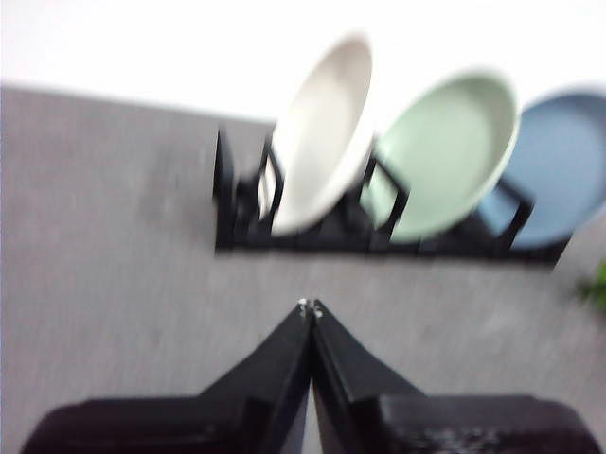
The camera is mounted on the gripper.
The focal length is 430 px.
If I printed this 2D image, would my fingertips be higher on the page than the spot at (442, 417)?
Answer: Yes.
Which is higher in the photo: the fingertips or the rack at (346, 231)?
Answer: The rack at (346, 231) is higher in the photo.
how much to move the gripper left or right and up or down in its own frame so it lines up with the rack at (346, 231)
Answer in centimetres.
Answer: The gripper should go 4.1 centimetres to the right and 10.4 centimetres down.
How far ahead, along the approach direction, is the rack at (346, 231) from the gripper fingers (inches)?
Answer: Close to 13.5 inches.
